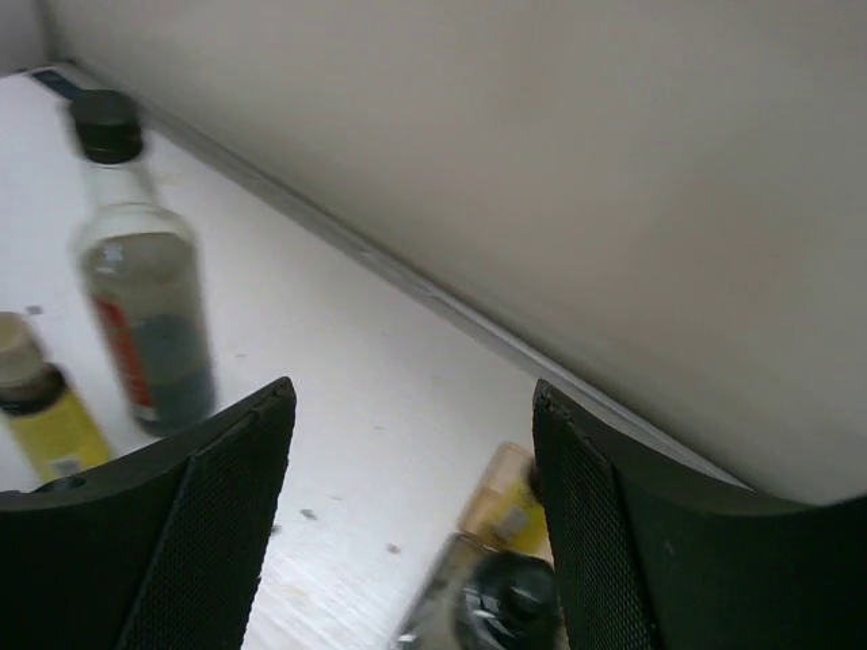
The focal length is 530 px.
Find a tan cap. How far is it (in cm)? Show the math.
Location: (22, 362)
Edge pixels: (22, 318), (22, 382)
Size in the image = 382 - 318 = 64 px
Physical size: about 3.3 cm
Depth = focal length * physical size / size in the image = 530 * 3.3 / 64 = 27.3 cm
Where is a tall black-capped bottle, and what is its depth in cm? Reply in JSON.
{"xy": [137, 260], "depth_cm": 28.0}
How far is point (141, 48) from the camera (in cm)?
62.9
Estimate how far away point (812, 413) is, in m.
0.443
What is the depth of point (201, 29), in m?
0.560
